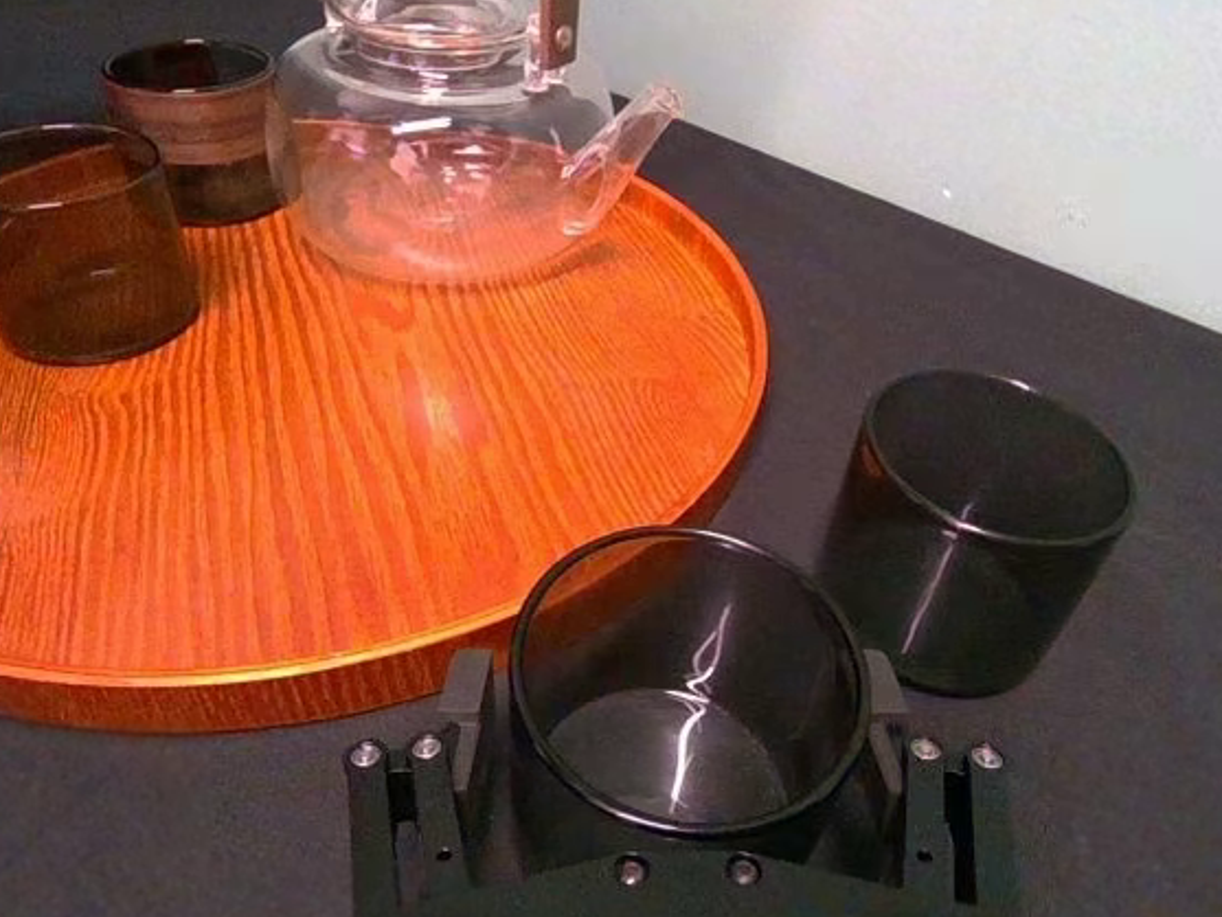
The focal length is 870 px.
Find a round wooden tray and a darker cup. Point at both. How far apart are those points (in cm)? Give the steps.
Round wooden tray: pixel (255, 523), depth ≈ 24.2 cm
Darker cup: pixel (988, 446), depth ≈ 24.3 cm
Gap across the image ≈ 20.7 cm
Depth gap = 24.3 − 24.2 = 0.1 cm
Straight-line distance = √(gap across the image² + depth gap²) = √(20.7² + 0.1²) = 20.7 cm
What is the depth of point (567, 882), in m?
0.122
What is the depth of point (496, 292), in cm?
34.6
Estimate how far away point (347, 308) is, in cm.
33.0
